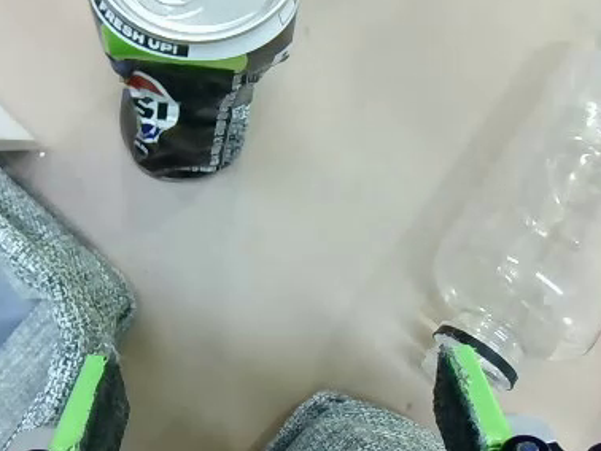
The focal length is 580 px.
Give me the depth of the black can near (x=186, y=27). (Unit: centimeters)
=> ~13.2 centimeters
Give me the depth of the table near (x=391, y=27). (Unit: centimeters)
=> ~28.5 centimeters
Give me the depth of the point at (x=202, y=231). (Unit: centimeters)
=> ~25.5 centimeters
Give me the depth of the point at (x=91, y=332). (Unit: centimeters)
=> ~15.1 centimeters
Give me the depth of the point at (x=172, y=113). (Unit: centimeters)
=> ~18.2 centimeters
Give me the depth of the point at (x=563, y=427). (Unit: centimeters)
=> ~28.3 centimeters
